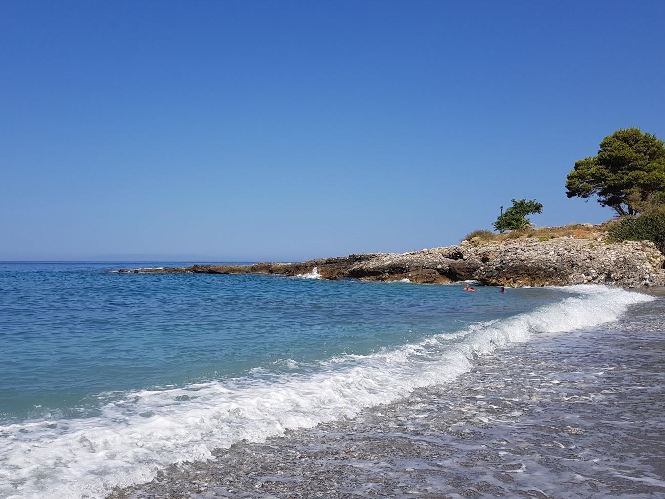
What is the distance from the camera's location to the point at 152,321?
46.4 feet

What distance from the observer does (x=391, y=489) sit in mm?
3930

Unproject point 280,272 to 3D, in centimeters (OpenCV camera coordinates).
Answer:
(-600, 275, 5730)

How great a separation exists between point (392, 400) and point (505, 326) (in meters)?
8.09

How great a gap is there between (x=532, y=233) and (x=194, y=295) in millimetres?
34762

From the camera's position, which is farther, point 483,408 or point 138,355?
point 138,355

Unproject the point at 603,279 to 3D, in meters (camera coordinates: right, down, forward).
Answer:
(18.16, 2.06, 34.38)

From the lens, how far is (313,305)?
67.9 feet

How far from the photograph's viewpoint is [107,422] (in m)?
5.36

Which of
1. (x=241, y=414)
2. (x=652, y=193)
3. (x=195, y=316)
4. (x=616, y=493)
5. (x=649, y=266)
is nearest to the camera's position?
(x=616, y=493)

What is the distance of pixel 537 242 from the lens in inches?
1559

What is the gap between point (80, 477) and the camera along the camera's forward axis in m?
4.01

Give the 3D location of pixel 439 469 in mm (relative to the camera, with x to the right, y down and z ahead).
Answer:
(937, 1932, 4381)

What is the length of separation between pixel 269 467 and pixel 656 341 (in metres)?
10.7

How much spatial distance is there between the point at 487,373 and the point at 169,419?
558 cm

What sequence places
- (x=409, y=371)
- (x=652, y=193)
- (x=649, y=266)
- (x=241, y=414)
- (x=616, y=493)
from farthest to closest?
(x=652, y=193) → (x=649, y=266) → (x=409, y=371) → (x=241, y=414) → (x=616, y=493)

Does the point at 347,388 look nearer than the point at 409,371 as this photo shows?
Yes

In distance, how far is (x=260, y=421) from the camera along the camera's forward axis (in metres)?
5.71

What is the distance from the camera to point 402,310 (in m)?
19.3

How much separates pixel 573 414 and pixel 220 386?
4.62 meters

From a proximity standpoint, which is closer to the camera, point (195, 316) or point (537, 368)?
point (537, 368)

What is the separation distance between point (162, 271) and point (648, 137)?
54.6 meters

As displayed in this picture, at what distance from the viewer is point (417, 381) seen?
7992mm
